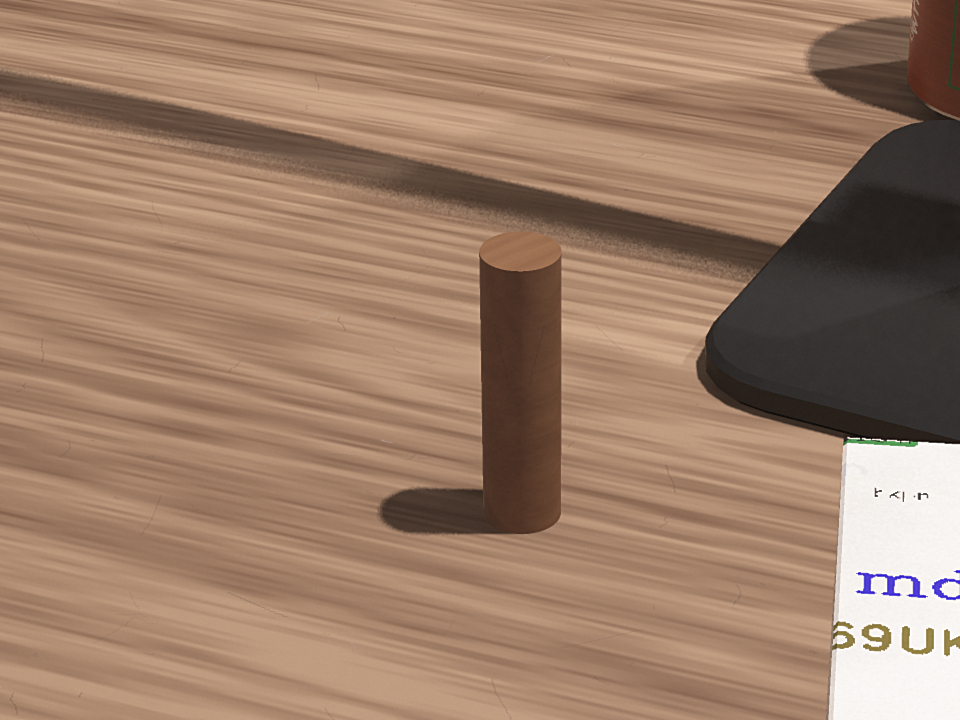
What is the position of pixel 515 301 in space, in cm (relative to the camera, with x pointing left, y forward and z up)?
(-0.8, 64.3, 1.4)

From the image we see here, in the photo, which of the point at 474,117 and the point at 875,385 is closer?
the point at 875,385

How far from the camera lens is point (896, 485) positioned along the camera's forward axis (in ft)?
1.740

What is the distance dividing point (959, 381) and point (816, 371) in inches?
1.44

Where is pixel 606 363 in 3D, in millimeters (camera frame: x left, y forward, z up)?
(-34, 745, -1)

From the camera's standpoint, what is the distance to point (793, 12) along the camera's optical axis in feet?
3.079

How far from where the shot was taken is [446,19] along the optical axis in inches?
36.91

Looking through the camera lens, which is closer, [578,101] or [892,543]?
[892,543]

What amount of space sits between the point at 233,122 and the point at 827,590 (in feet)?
0.979

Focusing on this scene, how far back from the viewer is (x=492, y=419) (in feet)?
2.177

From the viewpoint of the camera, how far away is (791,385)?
2.346 feet

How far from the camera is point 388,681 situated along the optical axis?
628 millimetres

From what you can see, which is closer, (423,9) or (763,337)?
(763,337)

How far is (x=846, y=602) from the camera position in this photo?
1.635ft

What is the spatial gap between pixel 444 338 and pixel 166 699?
0.168 metres

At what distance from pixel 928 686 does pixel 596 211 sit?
35.8cm

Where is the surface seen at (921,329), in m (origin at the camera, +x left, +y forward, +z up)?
(-0.117, 0.738, 0.008)

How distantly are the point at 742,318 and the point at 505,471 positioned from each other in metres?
0.106

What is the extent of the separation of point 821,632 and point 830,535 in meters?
0.040

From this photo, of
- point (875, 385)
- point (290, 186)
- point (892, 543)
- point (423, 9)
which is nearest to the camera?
point (892, 543)

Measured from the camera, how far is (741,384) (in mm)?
721

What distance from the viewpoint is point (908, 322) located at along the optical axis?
742 millimetres

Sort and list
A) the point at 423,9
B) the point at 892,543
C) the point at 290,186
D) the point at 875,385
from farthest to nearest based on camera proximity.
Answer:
the point at 423,9 → the point at 290,186 → the point at 875,385 → the point at 892,543
